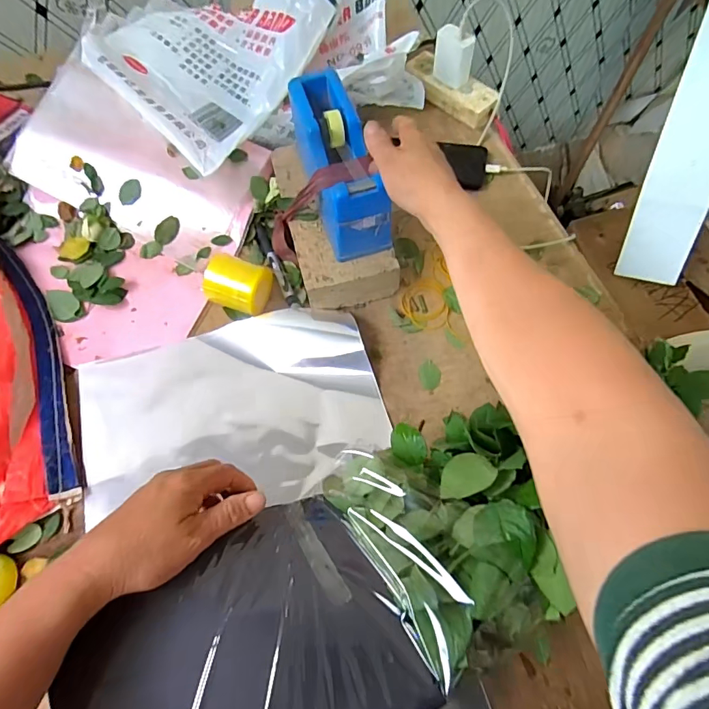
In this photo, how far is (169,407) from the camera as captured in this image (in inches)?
19.11

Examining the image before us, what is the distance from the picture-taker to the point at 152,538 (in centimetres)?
27.5

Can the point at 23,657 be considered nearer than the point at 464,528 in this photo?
Yes

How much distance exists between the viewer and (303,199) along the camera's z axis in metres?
0.514

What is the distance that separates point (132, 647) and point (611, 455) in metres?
0.300

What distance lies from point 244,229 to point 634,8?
1507 millimetres

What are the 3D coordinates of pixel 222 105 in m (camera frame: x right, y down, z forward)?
(-0.179, -0.337, 0.592)

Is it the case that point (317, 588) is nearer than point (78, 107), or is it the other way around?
point (317, 588)

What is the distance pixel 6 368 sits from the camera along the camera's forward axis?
46.3 cm

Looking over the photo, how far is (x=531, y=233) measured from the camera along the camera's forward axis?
0.580m

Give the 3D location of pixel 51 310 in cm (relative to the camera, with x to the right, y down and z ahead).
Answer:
(-36.9, -5.4, 53.3)

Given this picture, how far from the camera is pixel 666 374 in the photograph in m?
0.431

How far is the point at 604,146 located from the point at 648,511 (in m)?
1.974

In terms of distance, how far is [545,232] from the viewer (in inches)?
22.70

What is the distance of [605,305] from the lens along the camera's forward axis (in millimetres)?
523

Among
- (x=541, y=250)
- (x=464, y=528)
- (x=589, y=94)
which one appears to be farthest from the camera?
(x=589, y=94)

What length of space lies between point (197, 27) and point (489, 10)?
934mm

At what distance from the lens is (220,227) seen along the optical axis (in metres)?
0.576

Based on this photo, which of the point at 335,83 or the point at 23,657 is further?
the point at 335,83

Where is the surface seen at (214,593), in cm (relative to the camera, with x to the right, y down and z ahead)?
(-9.3, 15.9, 29.1)

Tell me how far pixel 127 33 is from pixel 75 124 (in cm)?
16.6

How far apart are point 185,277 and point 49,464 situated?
0.259 metres

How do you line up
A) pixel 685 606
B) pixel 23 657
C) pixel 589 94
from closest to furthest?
1. pixel 685 606
2. pixel 23 657
3. pixel 589 94
